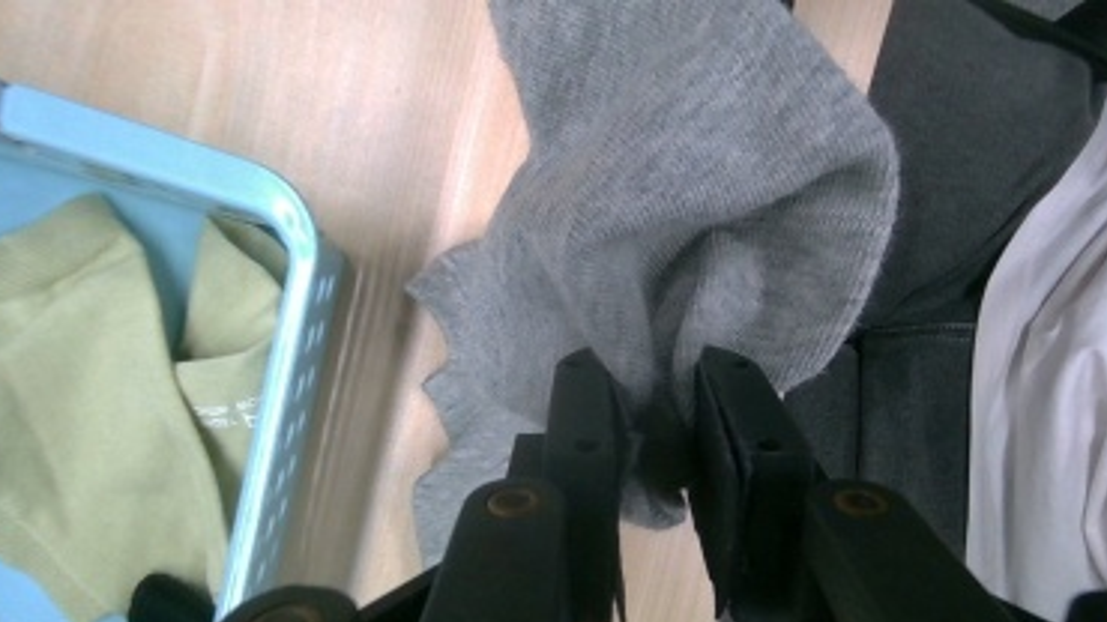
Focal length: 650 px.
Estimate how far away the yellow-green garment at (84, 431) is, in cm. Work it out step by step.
Real span: about 12.4 cm
Edge pixels: (51, 595), (126, 232)
Apparent span = sqrt((126 - 51)^2 + (595 - 232)^2) = 371 px
Depth = focal length * real span / apparent span = 650 * 12.4 / 371 = 21.7 cm
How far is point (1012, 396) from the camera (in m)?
0.349
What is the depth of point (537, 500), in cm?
7.0
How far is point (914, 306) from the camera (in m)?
0.391
